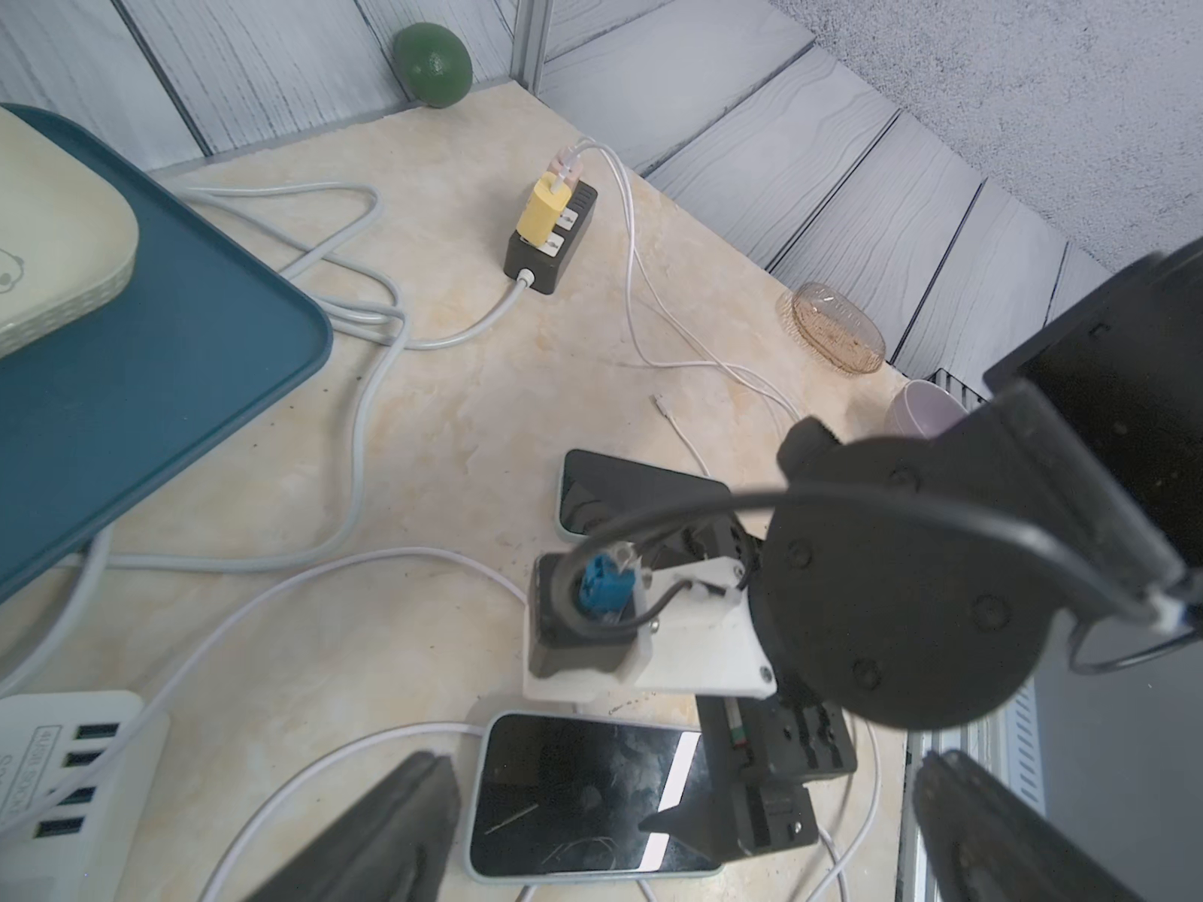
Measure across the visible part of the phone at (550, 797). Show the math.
Actual span ~ 11.7 cm
Endpoints: (474, 797), (683, 797)
Span in pixels = 683 - 474 = 209 px
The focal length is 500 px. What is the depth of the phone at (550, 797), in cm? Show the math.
Distance from the camera = focal length * actual span / span in pixels = 500 * 11.7 / 209 = 28.0 cm
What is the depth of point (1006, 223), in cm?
61.6
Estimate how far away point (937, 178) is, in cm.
60.6
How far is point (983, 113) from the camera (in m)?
0.555
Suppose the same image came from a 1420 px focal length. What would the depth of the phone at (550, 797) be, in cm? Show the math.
Distance from the camera = focal length * actual span / span in pixels = 1420 * 11.7 / 209 = 79.5 cm
